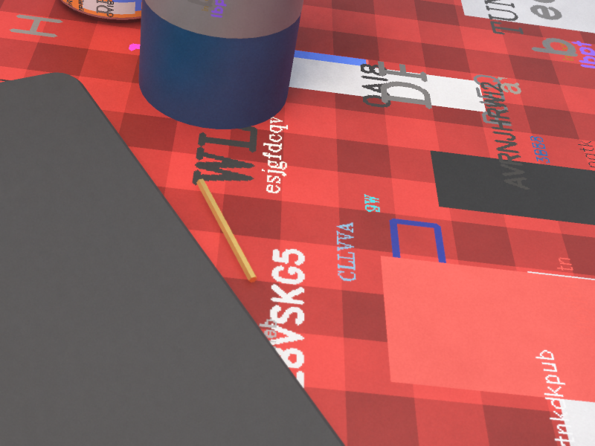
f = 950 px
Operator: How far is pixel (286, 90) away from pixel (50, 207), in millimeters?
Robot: 116
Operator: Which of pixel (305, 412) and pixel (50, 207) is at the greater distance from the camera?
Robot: pixel (50, 207)
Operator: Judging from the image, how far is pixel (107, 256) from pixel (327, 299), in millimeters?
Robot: 70
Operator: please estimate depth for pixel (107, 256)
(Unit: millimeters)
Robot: 285
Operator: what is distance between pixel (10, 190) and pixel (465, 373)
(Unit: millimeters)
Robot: 153
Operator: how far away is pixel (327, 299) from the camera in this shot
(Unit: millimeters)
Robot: 302
